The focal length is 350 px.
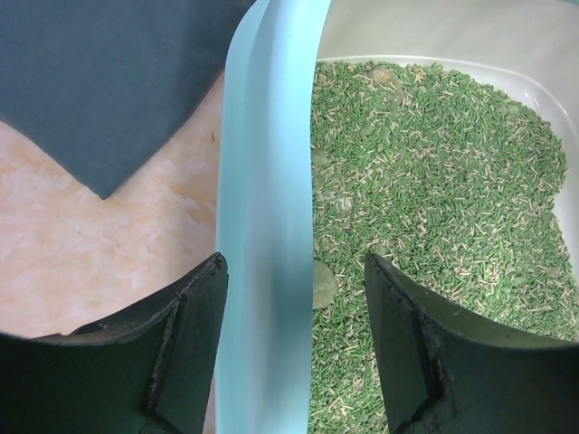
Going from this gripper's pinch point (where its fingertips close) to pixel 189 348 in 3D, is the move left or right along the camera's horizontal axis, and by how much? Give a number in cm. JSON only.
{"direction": "left", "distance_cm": 3.0}

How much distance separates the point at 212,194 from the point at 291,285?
0.175 m

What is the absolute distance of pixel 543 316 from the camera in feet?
0.987

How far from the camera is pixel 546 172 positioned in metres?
0.313

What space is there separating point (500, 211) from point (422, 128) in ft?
0.336

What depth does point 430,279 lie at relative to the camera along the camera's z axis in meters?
0.281

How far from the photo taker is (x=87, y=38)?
259mm

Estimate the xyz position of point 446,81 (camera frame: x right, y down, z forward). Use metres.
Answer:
(0.136, -0.121, 0.313)

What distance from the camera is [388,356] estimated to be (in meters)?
0.111

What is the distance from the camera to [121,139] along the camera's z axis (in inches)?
10.40

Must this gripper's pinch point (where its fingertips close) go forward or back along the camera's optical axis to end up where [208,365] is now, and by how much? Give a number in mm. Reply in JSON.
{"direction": "back", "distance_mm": 32}

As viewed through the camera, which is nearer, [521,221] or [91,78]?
[91,78]

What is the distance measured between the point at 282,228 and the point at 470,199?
0.761 ft

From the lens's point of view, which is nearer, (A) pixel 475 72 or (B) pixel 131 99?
(B) pixel 131 99

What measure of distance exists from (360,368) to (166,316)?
0.704 ft

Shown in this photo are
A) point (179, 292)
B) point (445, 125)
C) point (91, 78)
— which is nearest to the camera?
point (179, 292)

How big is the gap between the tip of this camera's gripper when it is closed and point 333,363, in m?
0.146

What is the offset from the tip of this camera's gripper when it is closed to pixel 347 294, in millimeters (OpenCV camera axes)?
(41, 41, 127)

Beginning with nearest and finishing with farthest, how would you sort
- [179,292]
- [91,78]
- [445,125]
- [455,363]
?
[455,363] → [179,292] → [91,78] → [445,125]

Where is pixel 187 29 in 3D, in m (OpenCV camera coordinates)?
(-0.079, -0.140, 0.261)

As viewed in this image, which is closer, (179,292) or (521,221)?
(179,292)

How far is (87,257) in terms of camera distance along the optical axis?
10.78 inches

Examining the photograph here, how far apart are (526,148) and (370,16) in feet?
0.618

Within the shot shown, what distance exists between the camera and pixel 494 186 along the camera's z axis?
0.316 m

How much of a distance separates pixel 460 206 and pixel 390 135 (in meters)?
0.085

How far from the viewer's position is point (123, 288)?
276 millimetres

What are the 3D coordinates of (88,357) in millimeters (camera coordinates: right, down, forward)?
(-30, 20, 50)
